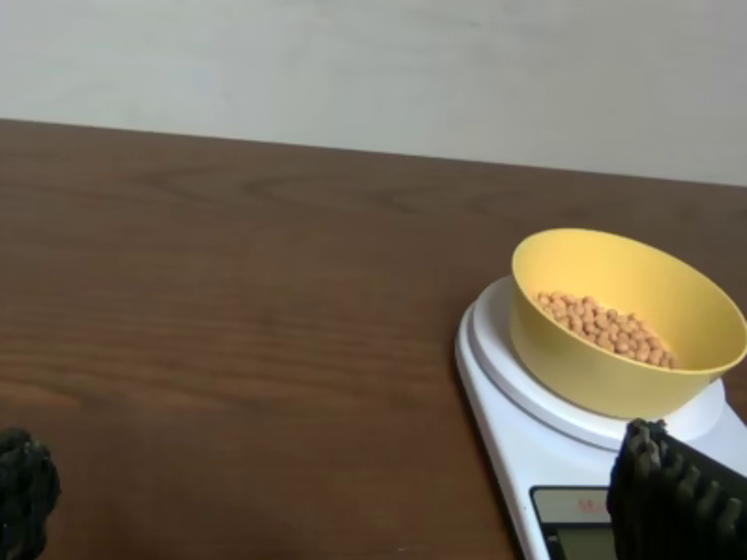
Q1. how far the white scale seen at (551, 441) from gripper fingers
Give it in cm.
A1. Around 23.5 cm

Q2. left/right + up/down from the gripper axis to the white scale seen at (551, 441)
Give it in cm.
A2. Right by 10.4 cm and down by 14.1 cm

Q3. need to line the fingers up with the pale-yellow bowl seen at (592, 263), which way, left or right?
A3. Right

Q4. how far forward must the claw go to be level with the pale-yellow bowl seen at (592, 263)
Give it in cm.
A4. Around 25.5 cm

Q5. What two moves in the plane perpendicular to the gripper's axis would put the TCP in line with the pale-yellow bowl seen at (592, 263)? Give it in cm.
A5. Right by 15.2 cm and down by 9.4 cm

